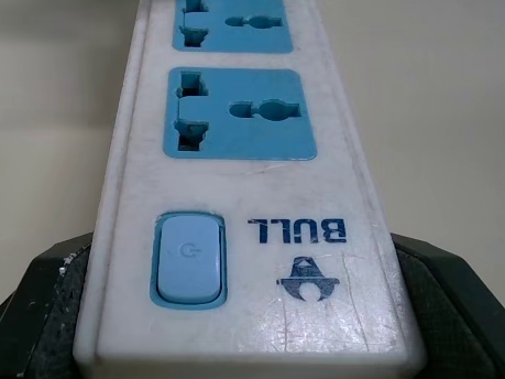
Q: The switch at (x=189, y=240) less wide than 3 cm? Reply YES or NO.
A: YES
